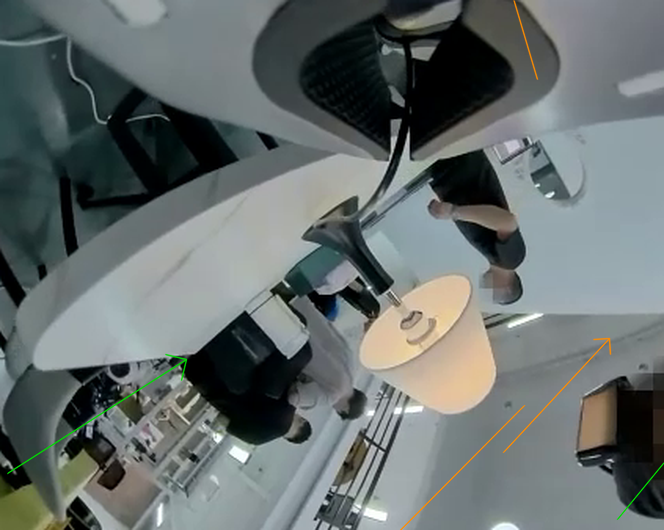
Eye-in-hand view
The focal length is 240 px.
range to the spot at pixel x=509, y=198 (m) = 1.6
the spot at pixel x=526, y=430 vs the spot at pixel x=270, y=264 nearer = spot at pixel x=270, y=264
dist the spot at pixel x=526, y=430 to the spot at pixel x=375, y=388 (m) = 3.0
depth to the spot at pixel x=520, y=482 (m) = 2.1
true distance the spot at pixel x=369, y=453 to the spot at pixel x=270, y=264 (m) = 4.1
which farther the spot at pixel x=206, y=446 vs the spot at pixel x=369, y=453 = spot at pixel x=369, y=453
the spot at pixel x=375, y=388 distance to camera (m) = 3.5
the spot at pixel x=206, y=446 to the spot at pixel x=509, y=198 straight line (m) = 4.0
